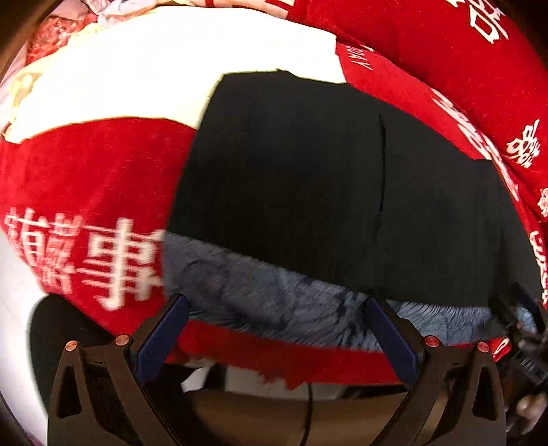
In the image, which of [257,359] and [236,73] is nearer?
[257,359]

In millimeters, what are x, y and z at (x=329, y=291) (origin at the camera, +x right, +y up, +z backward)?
(29, -30, -107)

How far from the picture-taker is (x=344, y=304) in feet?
0.35

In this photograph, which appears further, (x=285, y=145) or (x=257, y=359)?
(x=285, y=145)

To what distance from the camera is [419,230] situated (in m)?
0.12

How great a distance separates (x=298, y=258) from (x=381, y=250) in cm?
5.2

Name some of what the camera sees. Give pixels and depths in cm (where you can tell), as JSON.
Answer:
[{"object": "red blanket", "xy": [86, 178]}, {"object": "black pants", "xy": [308, 178], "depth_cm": 12.0}]

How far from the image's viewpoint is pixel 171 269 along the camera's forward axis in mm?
105

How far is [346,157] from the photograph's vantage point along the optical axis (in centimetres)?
12.6

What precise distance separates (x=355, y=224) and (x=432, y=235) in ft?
0.23

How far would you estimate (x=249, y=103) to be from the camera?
12.9cm

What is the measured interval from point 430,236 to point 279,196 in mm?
113

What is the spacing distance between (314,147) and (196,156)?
2.90 inches

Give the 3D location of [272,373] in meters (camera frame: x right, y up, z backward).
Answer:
(-0.002, -0.079, -0.101)

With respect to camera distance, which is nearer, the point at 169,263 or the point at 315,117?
the point at 169,263

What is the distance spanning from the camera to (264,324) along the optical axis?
0.10m

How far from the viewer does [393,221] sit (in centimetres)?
12.1

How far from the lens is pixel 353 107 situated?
0.454 feet
